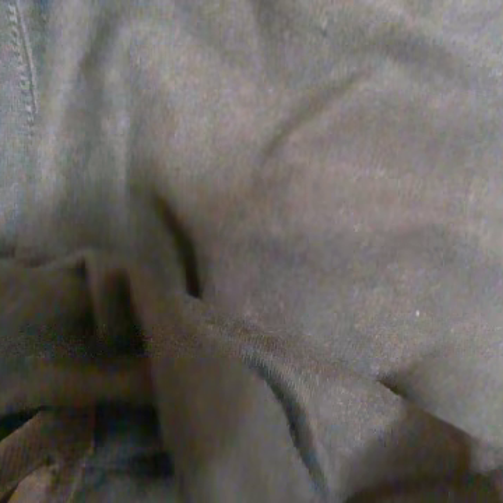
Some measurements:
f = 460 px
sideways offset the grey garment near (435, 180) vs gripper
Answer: 1.7 inches to the right.
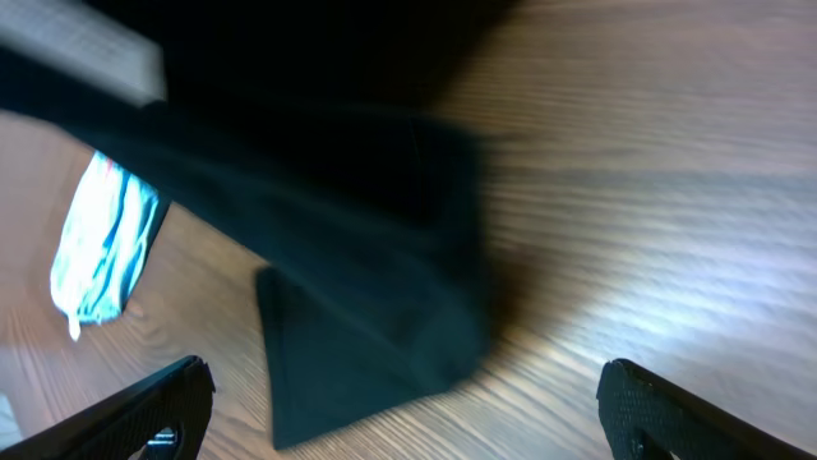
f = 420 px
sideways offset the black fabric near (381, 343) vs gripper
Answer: 0.7 inches to the left.
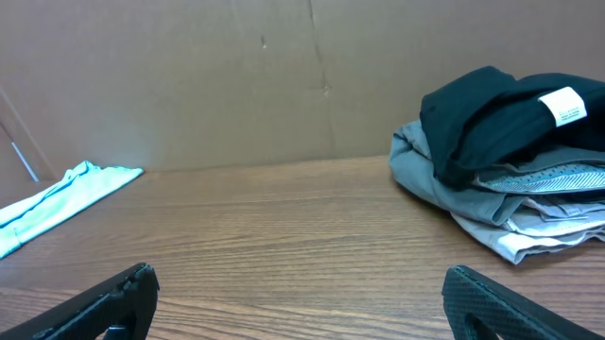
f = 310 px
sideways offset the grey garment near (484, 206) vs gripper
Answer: 7.6 inches to the right.
